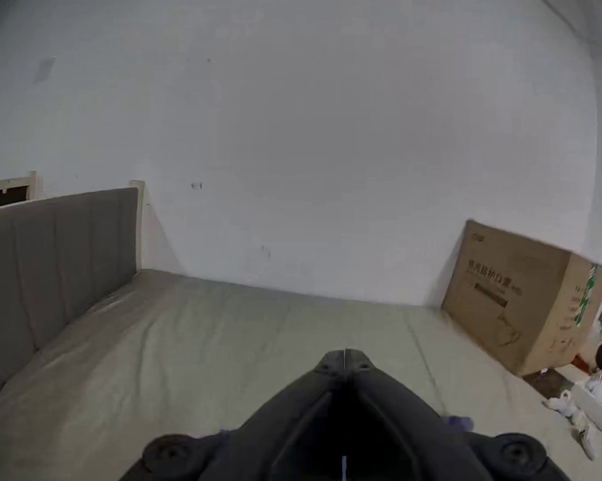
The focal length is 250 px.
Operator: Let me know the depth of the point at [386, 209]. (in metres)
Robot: About 1.025 metres from the camera.
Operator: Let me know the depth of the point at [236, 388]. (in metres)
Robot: About 0.497 metres from the camera.
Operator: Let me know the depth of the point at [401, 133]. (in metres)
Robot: About 0.954 metres from the camera.
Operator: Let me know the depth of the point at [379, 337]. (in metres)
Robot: About 0.803 metres from the camera.
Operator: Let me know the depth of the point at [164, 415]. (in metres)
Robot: About 0.372 metres from the camera.
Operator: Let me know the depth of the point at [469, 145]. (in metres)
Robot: About 0.958 metres from the camera.
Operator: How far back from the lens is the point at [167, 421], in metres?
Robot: It's about 0.362 metres away.
